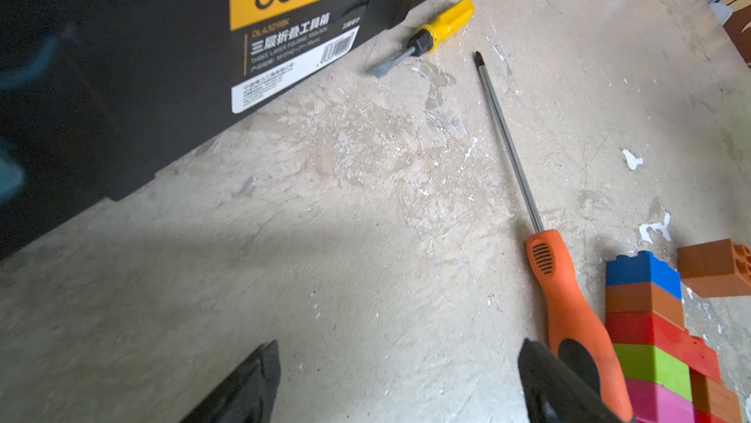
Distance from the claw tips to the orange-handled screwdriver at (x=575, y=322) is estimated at 4.9 inches.
